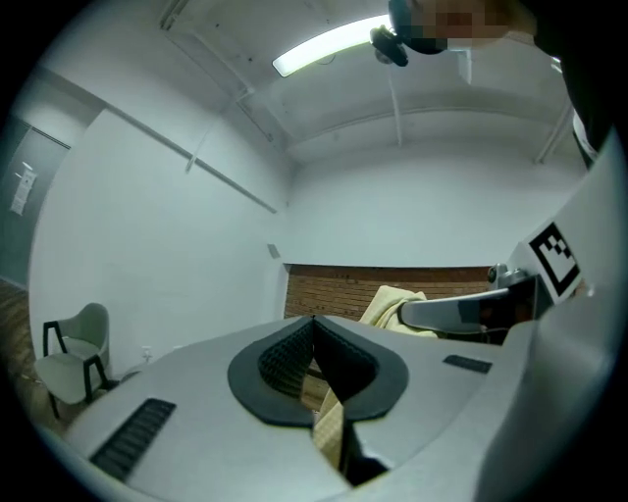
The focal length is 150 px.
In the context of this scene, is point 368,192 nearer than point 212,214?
No

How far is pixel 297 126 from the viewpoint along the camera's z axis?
169.6 centimetres

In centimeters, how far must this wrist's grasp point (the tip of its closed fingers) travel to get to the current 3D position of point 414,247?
148.6

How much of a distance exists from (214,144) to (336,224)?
1.557 m

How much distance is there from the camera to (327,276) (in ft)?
5.703

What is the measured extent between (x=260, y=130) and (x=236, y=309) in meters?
2.222

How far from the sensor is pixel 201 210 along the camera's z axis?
3.682 ft

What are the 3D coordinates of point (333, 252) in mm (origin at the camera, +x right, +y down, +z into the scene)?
(229, 38, 1632)

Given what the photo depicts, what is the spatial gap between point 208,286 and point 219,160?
4.039 feet

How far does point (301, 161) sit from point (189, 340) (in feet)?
8.833

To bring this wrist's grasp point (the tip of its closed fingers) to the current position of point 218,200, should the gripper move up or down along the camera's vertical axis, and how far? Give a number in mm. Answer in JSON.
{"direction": "up", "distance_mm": 527}

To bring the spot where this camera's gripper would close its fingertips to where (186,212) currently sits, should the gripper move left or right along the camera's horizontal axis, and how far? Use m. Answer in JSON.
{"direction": "left", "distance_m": 1.061}

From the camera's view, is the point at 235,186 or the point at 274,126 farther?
the point at 274,126

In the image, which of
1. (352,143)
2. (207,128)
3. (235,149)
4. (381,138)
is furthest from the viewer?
(352,143)

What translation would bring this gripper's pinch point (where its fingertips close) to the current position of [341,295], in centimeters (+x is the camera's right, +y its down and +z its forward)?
(32.1, 46.9, 148.7)

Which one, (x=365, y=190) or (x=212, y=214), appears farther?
(x=365, y=190)

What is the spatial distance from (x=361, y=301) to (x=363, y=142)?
1987mm

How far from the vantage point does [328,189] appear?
6.156 ft

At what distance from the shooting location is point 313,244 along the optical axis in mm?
1776

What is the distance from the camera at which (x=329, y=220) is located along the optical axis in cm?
175.8

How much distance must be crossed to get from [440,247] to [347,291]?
3.390 feet

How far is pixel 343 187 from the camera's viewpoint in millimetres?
1774

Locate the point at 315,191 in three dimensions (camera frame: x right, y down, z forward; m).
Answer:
(0.041, -0.798, 1.974)

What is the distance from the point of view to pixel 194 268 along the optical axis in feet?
3.533

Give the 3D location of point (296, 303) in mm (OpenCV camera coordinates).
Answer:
(-202, 702, 1834)

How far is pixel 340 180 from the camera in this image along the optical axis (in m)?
1.817

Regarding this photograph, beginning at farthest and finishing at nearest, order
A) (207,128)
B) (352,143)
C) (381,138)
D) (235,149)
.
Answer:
(352,143)
(381,138)
(235,149)
(207,128)
